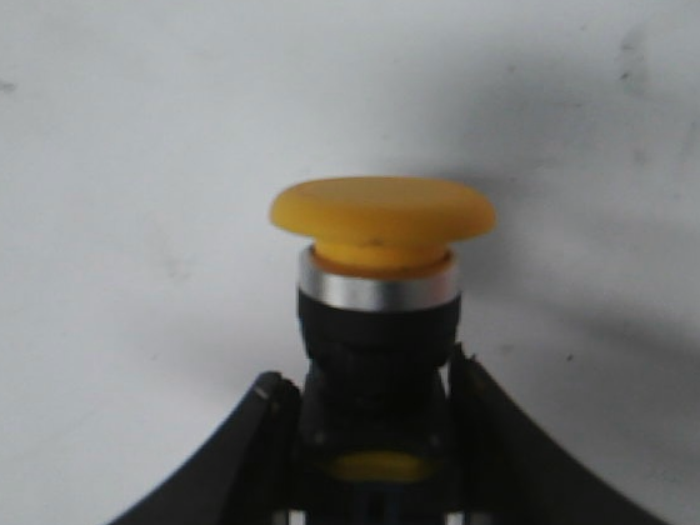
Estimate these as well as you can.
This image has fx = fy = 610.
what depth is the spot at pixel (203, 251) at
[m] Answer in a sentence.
The depth of the spot at pixel (203, 251) is 0.179 m.

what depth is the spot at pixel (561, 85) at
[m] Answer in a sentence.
The depth of the spot at pixel (561, 85) is 0.152 m.

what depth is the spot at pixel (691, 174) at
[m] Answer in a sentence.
The depth of the spot at pixel (691, 174) is 0.151 m.

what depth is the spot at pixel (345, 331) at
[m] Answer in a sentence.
The depth of the spot at pixel (345, 331) is 0.097 m.

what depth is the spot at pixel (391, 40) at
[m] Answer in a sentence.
The depth of the spot at pixel (391, 40) is 0.157 m.

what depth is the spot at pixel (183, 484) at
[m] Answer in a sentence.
The depth of the spot at pixel (183, 484) is 0.078 m.

